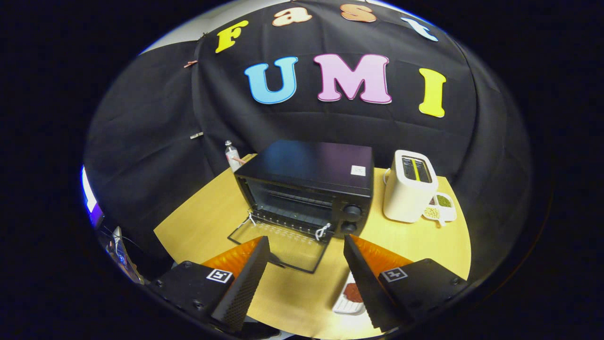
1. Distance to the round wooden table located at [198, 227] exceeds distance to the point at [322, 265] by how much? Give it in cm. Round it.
12 cm.
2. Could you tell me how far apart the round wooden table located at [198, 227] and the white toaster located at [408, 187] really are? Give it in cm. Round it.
66 cm.
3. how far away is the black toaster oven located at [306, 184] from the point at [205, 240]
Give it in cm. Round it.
40 cm.
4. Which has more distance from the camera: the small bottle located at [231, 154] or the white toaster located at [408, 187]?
The small bottle.
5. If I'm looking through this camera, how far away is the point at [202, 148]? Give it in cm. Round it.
101 cm.
